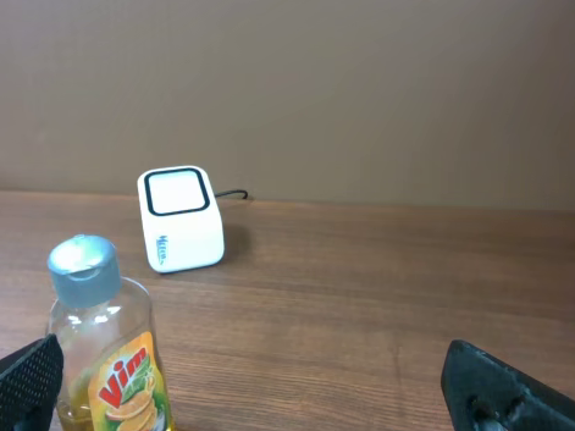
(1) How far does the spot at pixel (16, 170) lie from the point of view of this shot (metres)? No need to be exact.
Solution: 0.65
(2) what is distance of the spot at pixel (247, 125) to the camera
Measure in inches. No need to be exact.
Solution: 23
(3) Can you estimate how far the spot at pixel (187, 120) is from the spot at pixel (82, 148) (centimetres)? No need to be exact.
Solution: 19
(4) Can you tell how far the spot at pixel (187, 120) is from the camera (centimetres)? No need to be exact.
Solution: 59
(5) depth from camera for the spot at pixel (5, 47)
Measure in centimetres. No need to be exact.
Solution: 56
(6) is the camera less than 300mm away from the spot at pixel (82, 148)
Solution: no
